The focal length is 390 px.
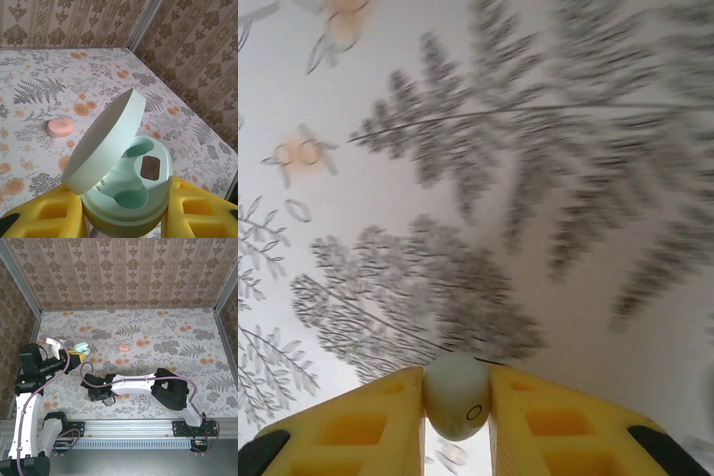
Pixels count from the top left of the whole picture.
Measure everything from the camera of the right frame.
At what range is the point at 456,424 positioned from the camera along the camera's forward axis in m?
0.081

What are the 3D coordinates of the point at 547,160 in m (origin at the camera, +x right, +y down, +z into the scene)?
(0.016, -0.018, 0.092)

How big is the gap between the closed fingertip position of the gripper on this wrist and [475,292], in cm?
2.3

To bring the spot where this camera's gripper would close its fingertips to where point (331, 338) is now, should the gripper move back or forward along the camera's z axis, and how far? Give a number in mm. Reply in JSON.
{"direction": "forward", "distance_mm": 24}

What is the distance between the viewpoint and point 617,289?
9.2cm

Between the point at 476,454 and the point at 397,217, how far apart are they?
0.071 meters

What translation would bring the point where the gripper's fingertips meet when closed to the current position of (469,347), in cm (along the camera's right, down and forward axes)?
(0.3, -0.6, 1.2)

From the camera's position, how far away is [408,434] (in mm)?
62

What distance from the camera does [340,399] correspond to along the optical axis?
73 mm

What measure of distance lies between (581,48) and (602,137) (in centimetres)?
2.0

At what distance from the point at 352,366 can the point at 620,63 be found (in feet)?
0.355

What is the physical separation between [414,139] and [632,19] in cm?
5.5

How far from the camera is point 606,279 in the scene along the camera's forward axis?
9.3 centimetres

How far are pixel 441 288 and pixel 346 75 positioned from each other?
62 millimetres

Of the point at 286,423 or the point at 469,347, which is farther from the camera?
the point at 469,347

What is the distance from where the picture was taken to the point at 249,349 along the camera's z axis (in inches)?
5.01

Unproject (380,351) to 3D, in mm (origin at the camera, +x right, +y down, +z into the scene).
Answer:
(-28, 34, 113)

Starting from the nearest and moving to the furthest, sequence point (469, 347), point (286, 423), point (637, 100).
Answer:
point (286, 423), point (637, 100), point (469, 347)

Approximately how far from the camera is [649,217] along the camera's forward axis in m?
0.088

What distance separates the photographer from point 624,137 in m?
0.087

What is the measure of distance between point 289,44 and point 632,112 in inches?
3.62

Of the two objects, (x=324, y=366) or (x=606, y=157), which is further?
(x=324, y=366)

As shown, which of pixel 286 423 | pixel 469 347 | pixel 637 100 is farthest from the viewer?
pixel 469 347

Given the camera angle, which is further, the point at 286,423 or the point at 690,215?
the point at 690,215

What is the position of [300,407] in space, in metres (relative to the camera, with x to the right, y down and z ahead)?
(-0.059, 0.057, 0.126)

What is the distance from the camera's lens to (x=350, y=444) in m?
0.070

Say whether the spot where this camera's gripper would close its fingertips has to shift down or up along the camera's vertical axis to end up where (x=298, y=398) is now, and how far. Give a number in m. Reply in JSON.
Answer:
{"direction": "down", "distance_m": 0.018}
